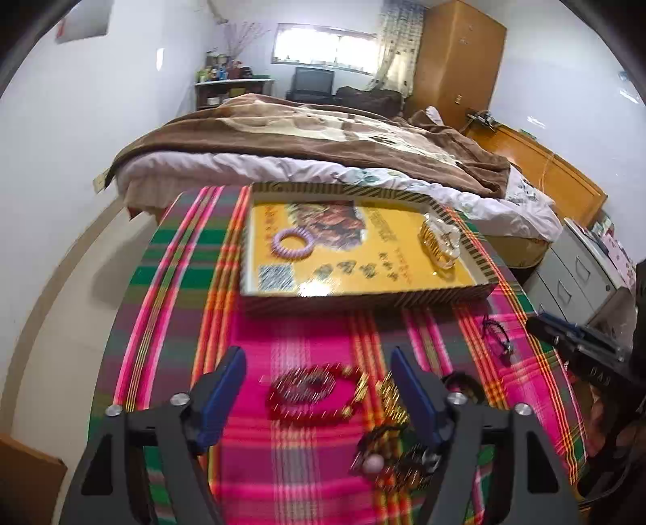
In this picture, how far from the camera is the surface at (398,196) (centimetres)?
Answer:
Estimated at 42.1cm.
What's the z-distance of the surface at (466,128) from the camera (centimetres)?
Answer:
159.6cm, roughly.
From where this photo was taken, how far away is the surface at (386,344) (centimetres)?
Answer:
About 23.5cm from the camera.
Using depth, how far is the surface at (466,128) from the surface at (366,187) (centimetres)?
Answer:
That's roughly 208.3cm.
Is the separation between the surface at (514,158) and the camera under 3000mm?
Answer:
Yes.
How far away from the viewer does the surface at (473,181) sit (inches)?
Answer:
Roughly 35.5in from the viewpoint.
